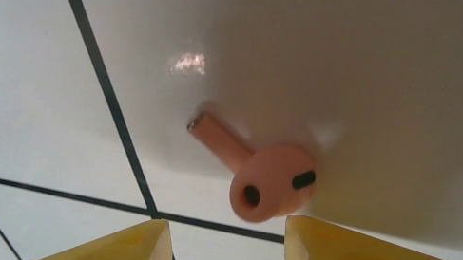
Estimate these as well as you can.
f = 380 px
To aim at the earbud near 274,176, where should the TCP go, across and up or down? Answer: Shift it 1.0cm to the right and 2.1cm up.
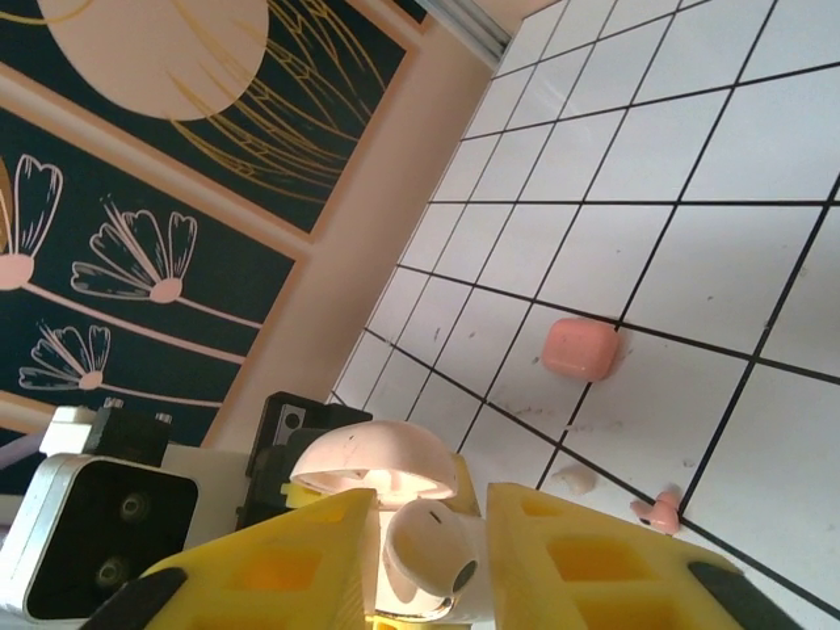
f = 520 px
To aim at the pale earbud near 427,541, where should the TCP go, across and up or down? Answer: Shift it 0.1cm to the left and 0.7cm down.
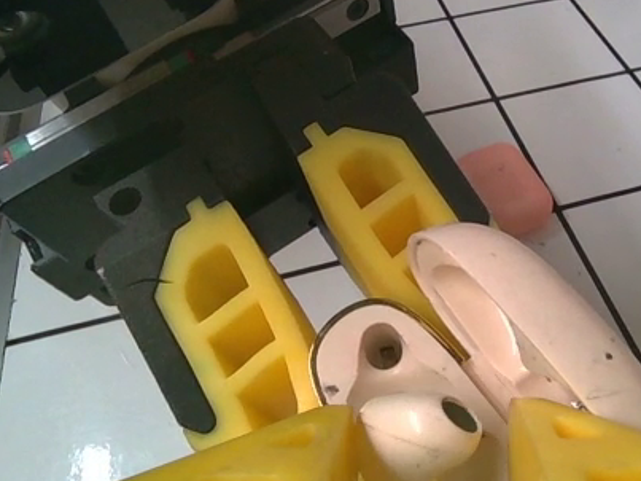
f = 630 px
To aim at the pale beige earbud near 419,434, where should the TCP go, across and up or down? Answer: Shift it 0.2cm to the left and 0.4cm up.
